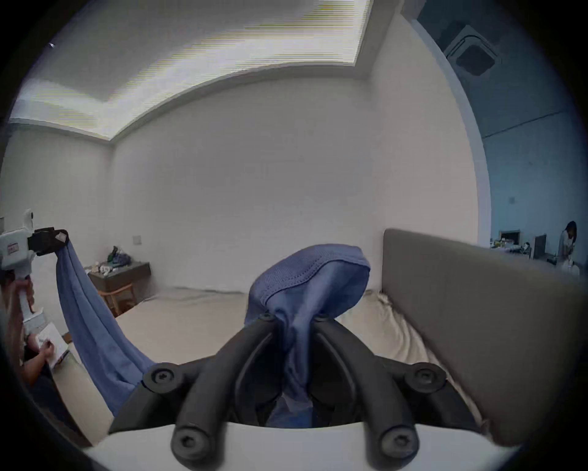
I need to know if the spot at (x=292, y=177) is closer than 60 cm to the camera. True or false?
false
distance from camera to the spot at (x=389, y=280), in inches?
42.7 in
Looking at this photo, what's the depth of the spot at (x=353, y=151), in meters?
1.176 m
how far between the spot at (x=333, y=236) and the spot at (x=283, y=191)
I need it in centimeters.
49.9 cm
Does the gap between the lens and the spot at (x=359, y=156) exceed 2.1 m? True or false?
false
